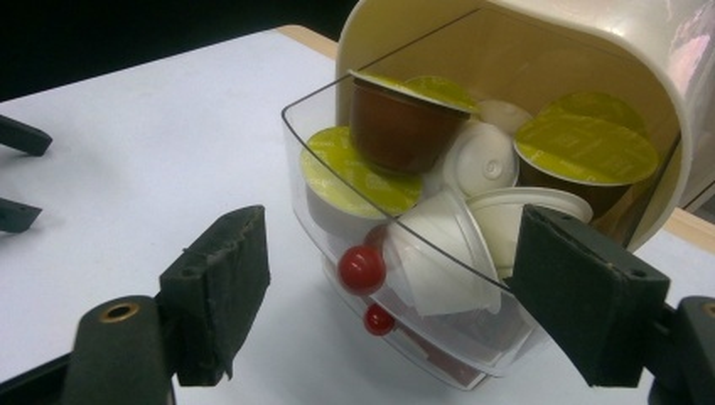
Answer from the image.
**How far off is the surface at x=132, y=205 from whoever took this picture?**
299 mm

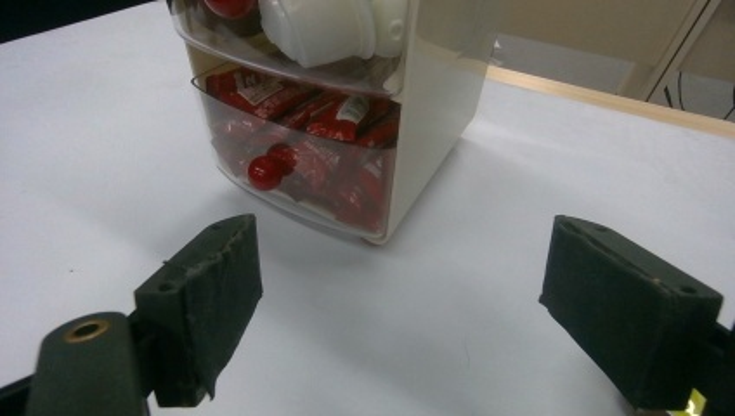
**How far off is the surface at x=33, y=144 from whoever took this picture?**
283 mm

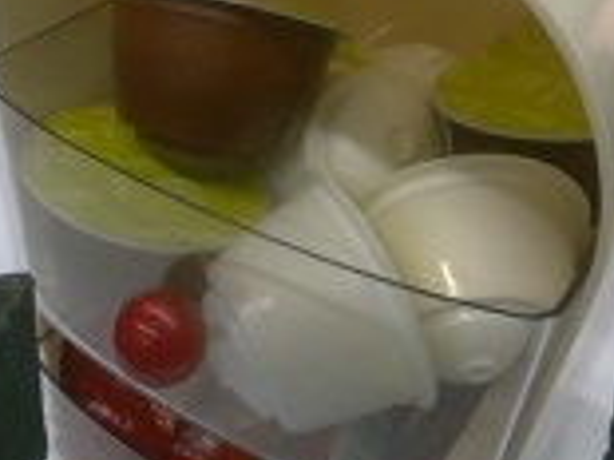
**How far off is the surface at x=374, y=430 from whoever took this picture?**
164 mm

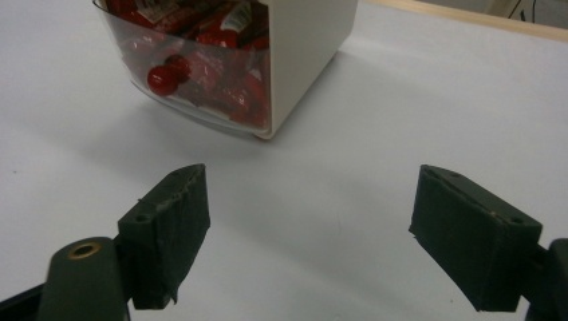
**How far off is the surface at x=217, y=206 from whoever took this picture?**
178 mm

